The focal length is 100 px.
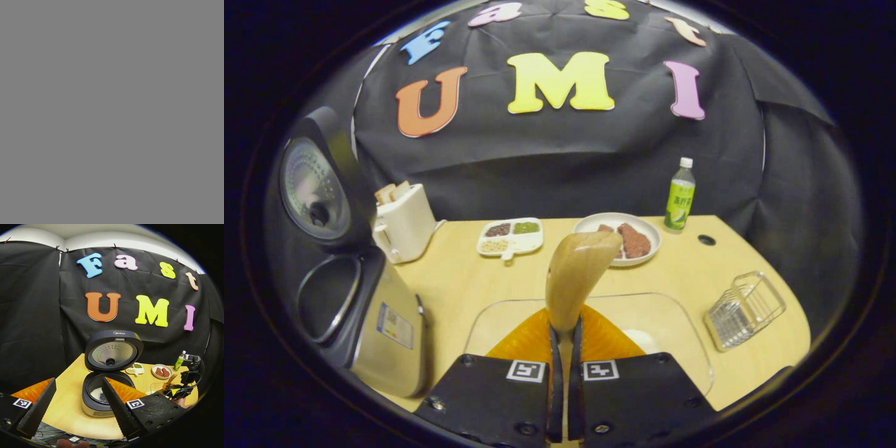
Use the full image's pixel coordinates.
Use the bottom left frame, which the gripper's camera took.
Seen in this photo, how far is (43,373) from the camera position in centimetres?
71.0

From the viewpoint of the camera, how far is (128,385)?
0.371 metres

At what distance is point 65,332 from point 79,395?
2.305ft

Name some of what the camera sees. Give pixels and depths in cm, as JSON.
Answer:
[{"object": "rice cooker", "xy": [96, 382], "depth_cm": 39.9}]

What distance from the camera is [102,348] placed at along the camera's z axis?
34.0cm

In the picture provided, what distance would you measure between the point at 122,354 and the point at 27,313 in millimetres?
711

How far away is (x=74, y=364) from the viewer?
25.45 inches

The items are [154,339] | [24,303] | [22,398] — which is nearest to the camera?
[22,398]

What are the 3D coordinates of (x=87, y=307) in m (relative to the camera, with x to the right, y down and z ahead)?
(-0.207, -0.287, 0.825)

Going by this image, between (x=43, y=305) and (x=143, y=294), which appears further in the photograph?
(x=143, y=294)

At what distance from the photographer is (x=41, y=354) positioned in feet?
2.243

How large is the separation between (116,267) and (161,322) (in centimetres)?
68.2

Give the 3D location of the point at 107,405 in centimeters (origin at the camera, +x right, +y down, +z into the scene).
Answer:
(0.7, 26.2, 25.8)

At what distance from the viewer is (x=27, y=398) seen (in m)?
0.053

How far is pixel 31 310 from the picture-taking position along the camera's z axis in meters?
0.541

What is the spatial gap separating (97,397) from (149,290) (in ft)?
3.099

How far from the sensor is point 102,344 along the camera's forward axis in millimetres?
315

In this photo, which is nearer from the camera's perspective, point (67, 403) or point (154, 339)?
point (67, 403)
